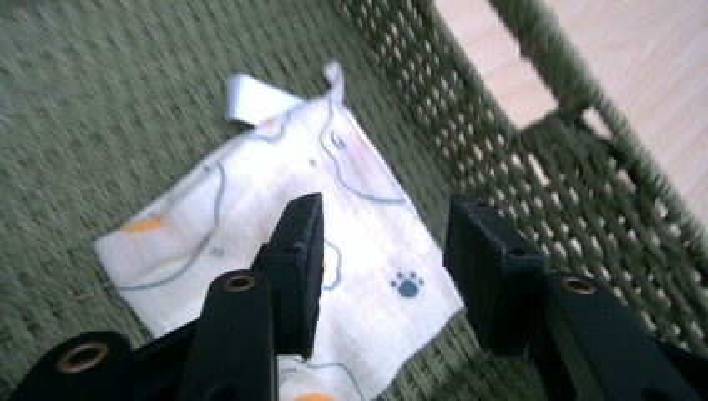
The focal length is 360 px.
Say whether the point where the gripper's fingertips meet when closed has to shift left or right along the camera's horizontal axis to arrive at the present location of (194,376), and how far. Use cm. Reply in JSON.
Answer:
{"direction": "left", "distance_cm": 3.1}

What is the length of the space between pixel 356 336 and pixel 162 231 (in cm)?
11.0

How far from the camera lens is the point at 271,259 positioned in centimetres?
7.4

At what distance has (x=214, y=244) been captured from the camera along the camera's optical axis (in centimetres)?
18.0

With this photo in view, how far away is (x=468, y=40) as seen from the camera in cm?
29.1

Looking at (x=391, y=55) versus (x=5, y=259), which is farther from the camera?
(x=391, y=55)

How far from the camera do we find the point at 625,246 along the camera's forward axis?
0.539 ft

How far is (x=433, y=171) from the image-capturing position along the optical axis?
24.6 centimetres

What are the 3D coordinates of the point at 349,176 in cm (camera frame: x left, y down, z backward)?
(0.3, -1.4, -21.0)

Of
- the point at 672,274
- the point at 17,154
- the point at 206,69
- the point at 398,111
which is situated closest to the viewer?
the point at 672,274

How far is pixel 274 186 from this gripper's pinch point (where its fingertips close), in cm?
9.8

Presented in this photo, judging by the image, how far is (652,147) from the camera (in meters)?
0.325

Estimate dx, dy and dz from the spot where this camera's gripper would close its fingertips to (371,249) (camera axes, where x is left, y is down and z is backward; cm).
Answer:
(0.0, 2.0, -9.0)

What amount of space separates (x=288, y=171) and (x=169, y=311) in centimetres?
9.0

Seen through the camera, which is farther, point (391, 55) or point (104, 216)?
point (391, 55)

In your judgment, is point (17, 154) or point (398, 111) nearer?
point (17, 154)

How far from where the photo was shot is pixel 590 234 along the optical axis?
178mm

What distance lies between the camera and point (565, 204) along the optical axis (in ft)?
0.595

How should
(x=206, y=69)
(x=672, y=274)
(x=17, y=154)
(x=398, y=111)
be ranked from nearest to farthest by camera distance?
(x=672, y=274), (x=17, y=154), (x=206, y=69), (x=398, y=111)

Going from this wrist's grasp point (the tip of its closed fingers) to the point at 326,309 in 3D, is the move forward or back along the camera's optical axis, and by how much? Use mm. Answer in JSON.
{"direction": "forward", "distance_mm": 77}

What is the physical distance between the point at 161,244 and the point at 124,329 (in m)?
0.046

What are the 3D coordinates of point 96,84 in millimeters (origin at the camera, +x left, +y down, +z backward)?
(144, -65, -201)

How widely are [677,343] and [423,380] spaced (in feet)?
0.400

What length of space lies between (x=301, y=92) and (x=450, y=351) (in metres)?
0.185

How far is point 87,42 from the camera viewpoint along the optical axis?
20.5cm

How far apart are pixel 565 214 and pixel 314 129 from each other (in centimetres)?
14.1

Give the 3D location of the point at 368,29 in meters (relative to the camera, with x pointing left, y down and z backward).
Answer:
(-0.009, -0.116, -0.245)
